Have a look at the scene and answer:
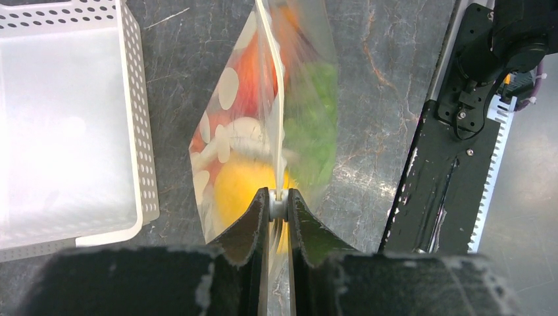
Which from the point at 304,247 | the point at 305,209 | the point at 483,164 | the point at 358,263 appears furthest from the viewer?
the point at 483,164

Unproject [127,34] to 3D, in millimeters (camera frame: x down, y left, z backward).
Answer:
(-146, 183, -330)

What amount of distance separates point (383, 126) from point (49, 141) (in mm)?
444

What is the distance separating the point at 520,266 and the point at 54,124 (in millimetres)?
655

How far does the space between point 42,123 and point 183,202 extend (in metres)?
0.207

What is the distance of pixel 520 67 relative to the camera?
330mm

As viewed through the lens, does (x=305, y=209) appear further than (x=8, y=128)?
No

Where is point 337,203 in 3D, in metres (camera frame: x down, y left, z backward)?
(0.060, -0.074, -0.385)

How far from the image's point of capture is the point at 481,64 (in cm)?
38.0

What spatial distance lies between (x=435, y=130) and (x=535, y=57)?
0.134 metres

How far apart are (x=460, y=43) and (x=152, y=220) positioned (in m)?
0.505

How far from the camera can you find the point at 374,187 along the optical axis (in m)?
0.392

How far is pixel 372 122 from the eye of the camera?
0.404 meters

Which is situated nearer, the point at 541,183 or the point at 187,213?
the point at 187,213

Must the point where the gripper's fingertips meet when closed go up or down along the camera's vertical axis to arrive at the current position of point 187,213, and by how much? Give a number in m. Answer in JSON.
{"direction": "down", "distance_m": 0.052}

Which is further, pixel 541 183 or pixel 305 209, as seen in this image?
pixel 541 183

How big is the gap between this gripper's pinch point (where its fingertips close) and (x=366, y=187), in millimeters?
269

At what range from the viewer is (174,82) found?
1.271 ft

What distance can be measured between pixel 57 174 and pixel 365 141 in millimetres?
405

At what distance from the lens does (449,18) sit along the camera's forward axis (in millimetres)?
439

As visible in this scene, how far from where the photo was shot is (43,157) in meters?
0.356

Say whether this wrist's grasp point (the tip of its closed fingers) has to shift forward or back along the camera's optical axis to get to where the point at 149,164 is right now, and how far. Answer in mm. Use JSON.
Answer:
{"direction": "forward", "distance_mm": 196}

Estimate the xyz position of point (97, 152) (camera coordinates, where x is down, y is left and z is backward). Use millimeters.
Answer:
(-8, 239, -363)

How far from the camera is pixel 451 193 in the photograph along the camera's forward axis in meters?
0.396

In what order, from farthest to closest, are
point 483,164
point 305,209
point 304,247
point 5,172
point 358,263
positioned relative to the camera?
1. point 483,164
2. point 5,172
3. point 305,209
4. point 304,247
5. point 358,263

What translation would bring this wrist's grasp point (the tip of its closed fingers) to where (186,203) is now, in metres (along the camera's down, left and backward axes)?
(0.038, 0.123, -0.218)

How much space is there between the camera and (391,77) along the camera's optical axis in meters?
0.416
